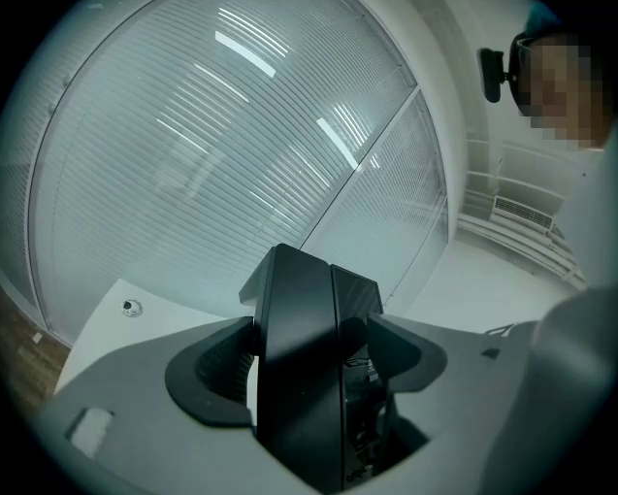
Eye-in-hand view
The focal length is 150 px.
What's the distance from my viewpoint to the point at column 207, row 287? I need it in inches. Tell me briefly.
From where the picture was taken, the point at column 207, row 287 is about 18.3in away.
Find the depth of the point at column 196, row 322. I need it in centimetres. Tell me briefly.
Relative to the camera, the point at column 196, row 322 sits at a depth of 38.8cm.
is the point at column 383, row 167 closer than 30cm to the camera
No.
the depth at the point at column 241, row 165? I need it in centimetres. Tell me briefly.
Relative to the camera, the point at column 241, row 165 sits at a depth of 38.0cm.
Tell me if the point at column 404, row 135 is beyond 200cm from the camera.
No.
